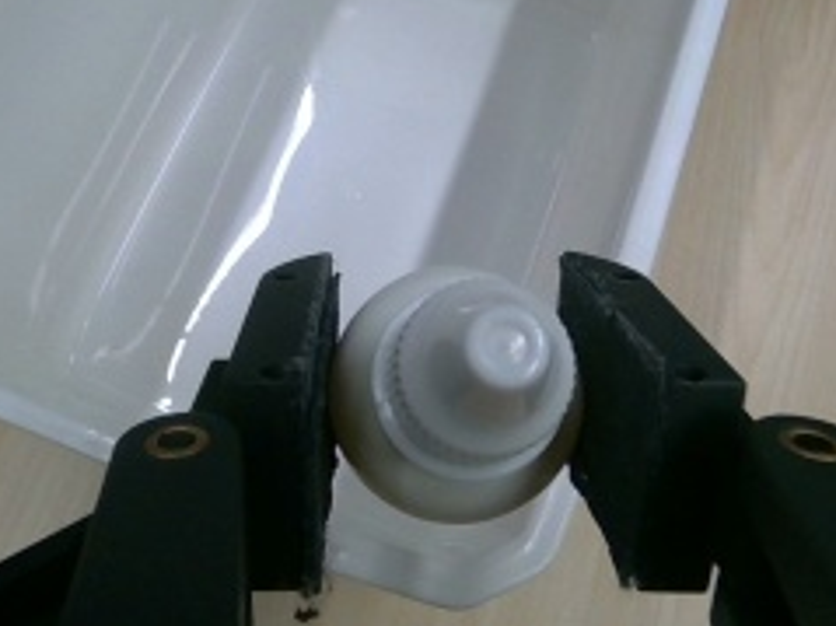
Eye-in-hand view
Measured across, the ribbed cap comes to 2.0 centimetres.
